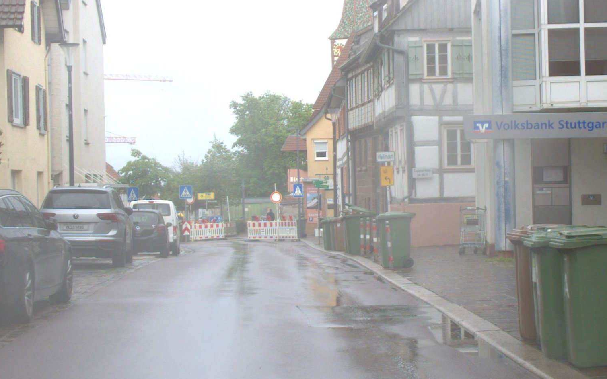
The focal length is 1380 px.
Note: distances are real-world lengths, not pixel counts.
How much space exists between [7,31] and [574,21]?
59.2 feet

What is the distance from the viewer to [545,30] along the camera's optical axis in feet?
93.0

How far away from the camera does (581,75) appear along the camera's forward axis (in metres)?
27.5

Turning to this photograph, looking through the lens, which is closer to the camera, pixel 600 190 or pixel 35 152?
pixel 600 190

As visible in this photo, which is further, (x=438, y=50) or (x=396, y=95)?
(x=396, y=95)

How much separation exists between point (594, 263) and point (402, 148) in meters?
38.0

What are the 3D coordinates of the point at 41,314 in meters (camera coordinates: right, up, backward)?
(-2.83, -1.34, -14.83)

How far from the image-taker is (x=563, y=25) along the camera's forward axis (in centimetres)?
2757

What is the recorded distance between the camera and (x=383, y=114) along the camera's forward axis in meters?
54.0

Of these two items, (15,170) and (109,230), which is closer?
(109,230)

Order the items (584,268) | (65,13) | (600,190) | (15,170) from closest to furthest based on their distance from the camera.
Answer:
(584,268), (600,190), (15,170), (65,13)

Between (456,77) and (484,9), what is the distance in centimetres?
554

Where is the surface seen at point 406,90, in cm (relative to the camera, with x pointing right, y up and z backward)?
(320, 306, -4301)

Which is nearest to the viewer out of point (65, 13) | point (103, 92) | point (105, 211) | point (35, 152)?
point (105, 211)

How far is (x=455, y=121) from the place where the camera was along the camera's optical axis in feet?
140

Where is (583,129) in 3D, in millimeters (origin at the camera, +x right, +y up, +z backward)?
(5463, 1160, -27007)

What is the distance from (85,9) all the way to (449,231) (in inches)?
755

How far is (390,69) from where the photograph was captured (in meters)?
50.2

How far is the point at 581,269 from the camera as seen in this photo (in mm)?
10652

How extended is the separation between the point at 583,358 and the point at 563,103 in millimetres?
17171

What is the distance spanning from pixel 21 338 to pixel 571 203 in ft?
60.3

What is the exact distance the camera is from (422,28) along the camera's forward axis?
139ft

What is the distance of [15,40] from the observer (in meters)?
39.2
